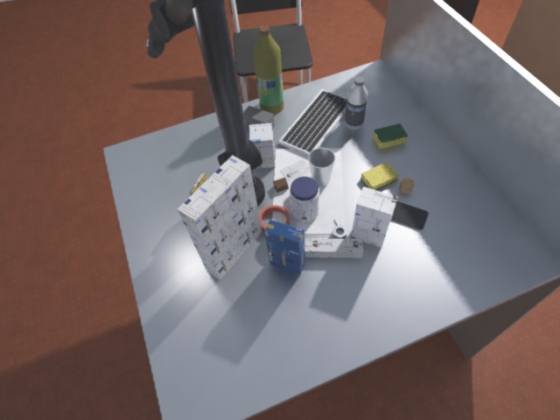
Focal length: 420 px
camera-nearest of the surface at (x=179, y=125) and the cup at (x=321, y=160) = cup at (x=321, y=160)
camera-nearest of the sponge at (x=390, y=136) and the surface at (x=76, y=156) = sponge at (x=390, y=136)
camera-nearest of the surface at (x=64, y=241) and the box at (x=373, y=216) = box at (x=373, y=216)
camera-nearest of the phone at (x=409, y=215) and the surface at (x=430, y=90) = phone at (x=409, y=215)
camera-nearest of the surface at (x=262, y=51) and the surface at (x=471, y=297) = surface at (x=471, y=297)
depth at the surface at (x=346, y=116) (m) = 1.41
